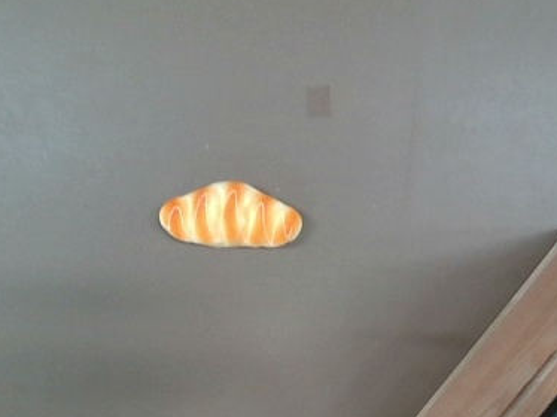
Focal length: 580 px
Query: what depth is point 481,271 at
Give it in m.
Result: 0.590 meters
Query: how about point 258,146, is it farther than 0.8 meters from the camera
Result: No
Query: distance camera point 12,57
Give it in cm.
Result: 63.0 centimeters
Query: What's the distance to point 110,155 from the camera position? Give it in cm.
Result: 62.4 centimeters
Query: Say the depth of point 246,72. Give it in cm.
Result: 61.1 centimeters
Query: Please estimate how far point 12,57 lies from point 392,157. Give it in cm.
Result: 40.2 centimeters
